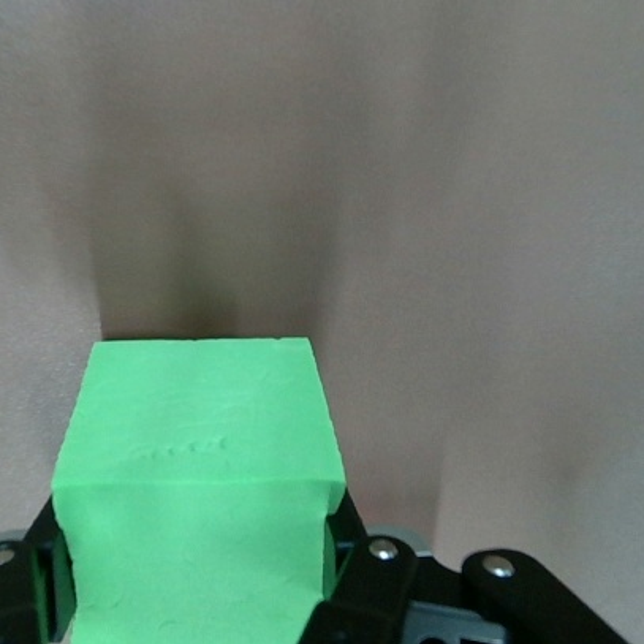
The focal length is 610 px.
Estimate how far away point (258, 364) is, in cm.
15.8
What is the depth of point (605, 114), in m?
0.177
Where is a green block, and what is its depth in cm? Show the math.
Pixel: (200, 480)
Endpoints: (53, 492), (342, 492)
Span in pixels = 342 - 53 = 289 px
True span ≈ 5.7 cm
Distance from the camera = focal length * true span / span in pixels = 610 * 5.7 / 289 = 12.0 cm
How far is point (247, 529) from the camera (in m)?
0.122
